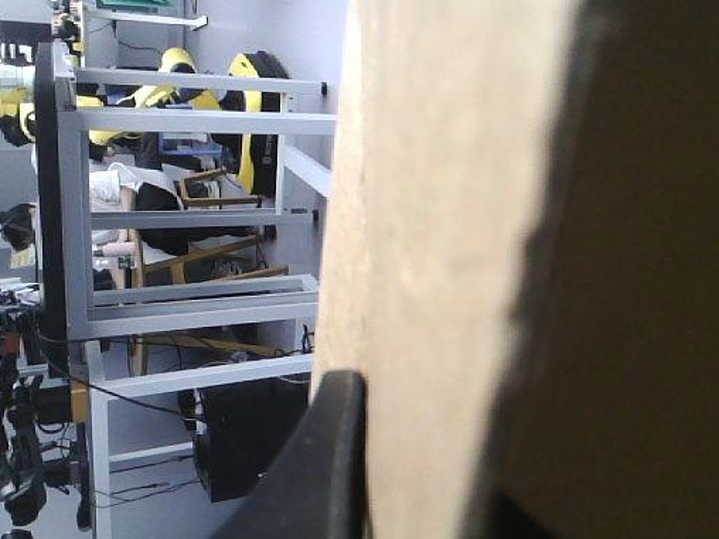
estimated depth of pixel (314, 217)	3.13 m.
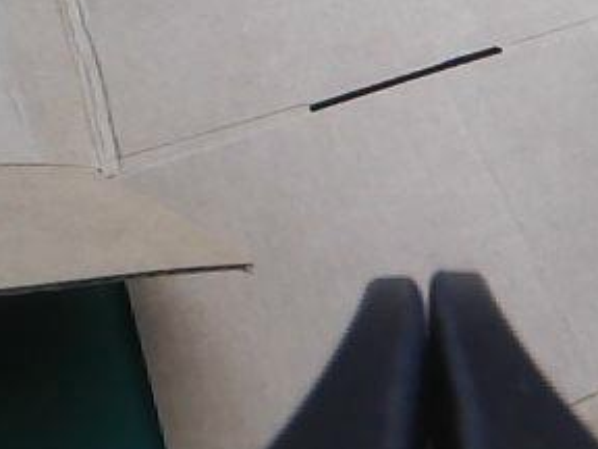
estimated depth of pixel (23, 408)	0.26 m.
